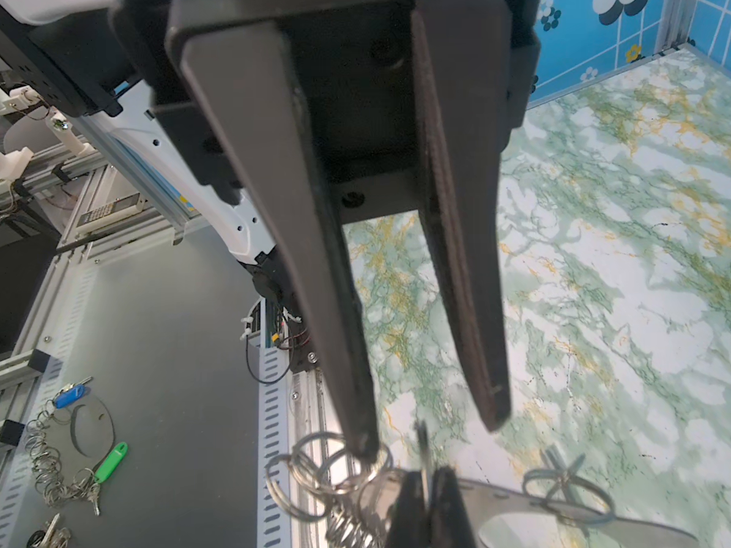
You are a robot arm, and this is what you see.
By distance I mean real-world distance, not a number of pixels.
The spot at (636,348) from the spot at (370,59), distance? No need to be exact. 474 mm.
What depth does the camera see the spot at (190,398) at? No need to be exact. 623 mm.
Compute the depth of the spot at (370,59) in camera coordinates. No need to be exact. 101 mm.
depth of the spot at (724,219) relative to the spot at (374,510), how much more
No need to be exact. 79 mm.
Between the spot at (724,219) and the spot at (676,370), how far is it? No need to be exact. 220 mm.
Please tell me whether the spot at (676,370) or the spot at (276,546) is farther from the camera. The spot at (276,546).
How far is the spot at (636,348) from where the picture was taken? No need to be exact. 435 mm.
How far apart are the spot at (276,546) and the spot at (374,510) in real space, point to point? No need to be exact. 144 mm.
